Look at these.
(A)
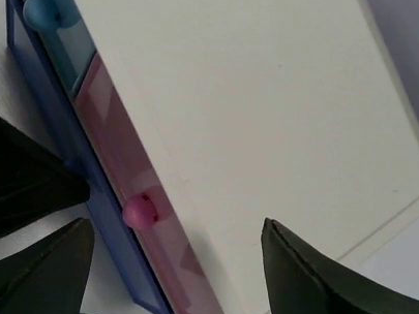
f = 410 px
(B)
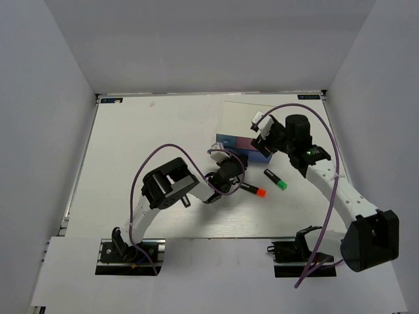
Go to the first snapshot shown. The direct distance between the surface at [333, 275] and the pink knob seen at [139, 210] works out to 0.131m.
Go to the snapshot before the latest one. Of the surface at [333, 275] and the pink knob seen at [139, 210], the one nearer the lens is the surface at [333, 275].
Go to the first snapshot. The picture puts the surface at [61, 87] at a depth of 0.251m.
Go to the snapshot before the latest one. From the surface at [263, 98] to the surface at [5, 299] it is 0.158m.
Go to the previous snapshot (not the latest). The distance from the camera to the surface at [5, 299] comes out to 0.078m.
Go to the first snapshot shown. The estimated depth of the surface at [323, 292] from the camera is 0.082m.
